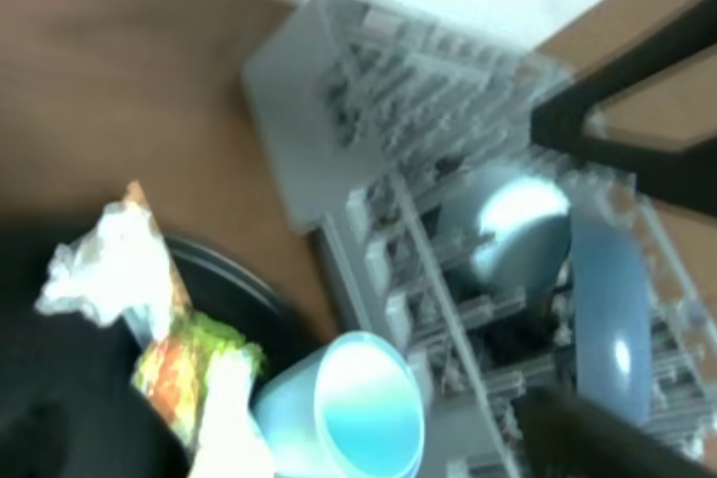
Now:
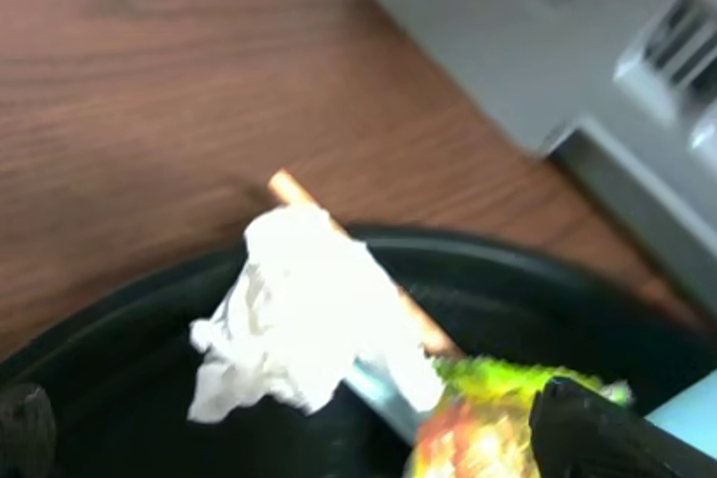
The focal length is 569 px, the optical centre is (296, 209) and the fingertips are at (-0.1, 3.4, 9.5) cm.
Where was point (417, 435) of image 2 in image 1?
[147, 347]
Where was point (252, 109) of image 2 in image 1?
[134, 136]
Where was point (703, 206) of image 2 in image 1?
[363, 292]
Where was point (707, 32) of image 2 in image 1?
[392, 196]
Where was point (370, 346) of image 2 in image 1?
[144, 299]
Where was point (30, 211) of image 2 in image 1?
out of view
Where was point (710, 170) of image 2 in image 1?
[371, 273]
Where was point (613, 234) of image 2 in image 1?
[322, 291]
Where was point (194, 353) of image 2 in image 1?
[45, 273]
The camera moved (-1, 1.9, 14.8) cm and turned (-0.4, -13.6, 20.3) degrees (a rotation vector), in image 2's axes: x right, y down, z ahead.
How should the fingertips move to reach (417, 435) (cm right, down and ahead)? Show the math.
Same point in image 1: (147, 347)
Lens distortion: small
Without the rotation = (147, 347) rotated by (0.4, 13.6, -20.3) degrees = (337, 358)
Disparity in x = 337 - 417 = -80 px
Pixels from centre = 337 - 296 = 41 px
Depth = (focal length · move right - pixels from centre · move ahead) / disparity = (569 · (-1) - 41 · 14.8) / (-80) = (-569 - 606.8) / (-80) = -1175.8 / (-80) = 14.7 cm
Right of the camera = (x - centre x) · depth / focal length = (417 - 296) · 14.7 / 569 = 3.1 cm
Down from the camera = (y - centre y) · depth / focal length = (435 - 209) · 14.7 / 569 = 5.8 cm
Offset = (right, down, depth) - fingertips = (3.1, 5.8, 14.7) - (-0.1, 3.4, 9.5) = (3.2, 2.4, 5.2) cm
Between the fingers? no
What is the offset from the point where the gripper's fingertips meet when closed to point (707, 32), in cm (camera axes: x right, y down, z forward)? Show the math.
Same point in image 1: (392, 196)
Lens distortion: small
Without the rotation = (392, 196) rotated by (0.4, 13.6, -20.3) degrees = (524, 131)
Disparity in x = 524 - 707 = -183 px
Pixels from centre = 524 - 296 = 228 px
Depth = (focal length · move right - pixels from centre · move ahead) / disparity = (569 · (-1) - 228 · 14.8) / (-183) = (-569 - 3374.4) / (-183) = -3943.4 / (-183) = 21.5 cm
Right of the camera ≈ 15.8 cm
Down from the camera ≈ -6.8 cm
Offset = (right, down, depth) - fingertips = (15.8, -6.8, 21.5) - (-0.1, 3.4, 9.5) = (15.9, -10.2, 12.0) cm
Between the fingers? no
